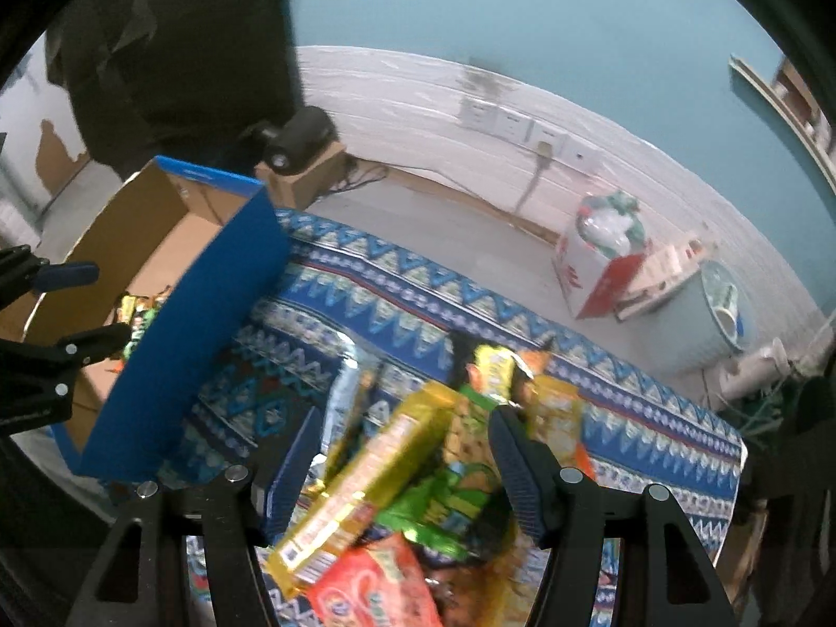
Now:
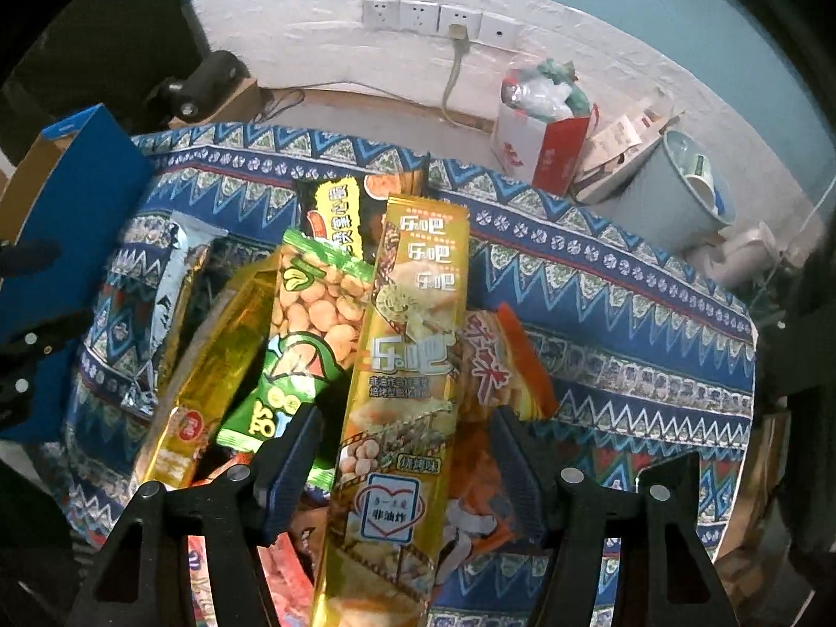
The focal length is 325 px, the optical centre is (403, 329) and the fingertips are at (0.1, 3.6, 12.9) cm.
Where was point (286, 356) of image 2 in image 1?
[467, 477]
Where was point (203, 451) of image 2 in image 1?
[364, 529]
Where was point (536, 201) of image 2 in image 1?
[610, 367]
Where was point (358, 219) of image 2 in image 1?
[509, 382]
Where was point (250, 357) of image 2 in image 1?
[416, 466]
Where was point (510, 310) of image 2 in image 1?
[581, 444]
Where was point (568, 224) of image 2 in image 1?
[627, 385]
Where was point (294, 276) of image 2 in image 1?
[472, 423]
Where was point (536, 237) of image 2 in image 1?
[605, 394]
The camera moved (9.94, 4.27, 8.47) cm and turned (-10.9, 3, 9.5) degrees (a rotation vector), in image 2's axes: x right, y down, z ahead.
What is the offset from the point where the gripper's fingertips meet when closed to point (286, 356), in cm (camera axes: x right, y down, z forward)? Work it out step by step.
Same point in image 1: (467, 477)
Lens distortion: too large to triangulate
Estimated depth ~ 14.0 cm
Right of the camera ~ -5.3 cm
Down from the camera ~ 1.2 cm
Offset = (right, down, depth) - fingertips = (-5.3, 1.2, 14.0) - (0.1, 3.6, 12.9) = (-5.4, -2.4, 1.1) cm
Would closing now pinch that exact spot? no
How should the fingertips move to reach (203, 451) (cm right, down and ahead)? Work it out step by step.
Same point in image 1: (364, 529)
Lens distortion: too large to triangulate
Estimated depth ~ 15.6 cm
Right of the camera ~ -11.9 cm
Down from the camera ~ 7.2 cm
Offset = (right, down, depth) - fingertips = (-11.9, 7.2, 15.6) - (0.1, 3.6, 12.9) = (-12.0, 3.6, 2.7) cm
Would closing now pinch that exact spot? no
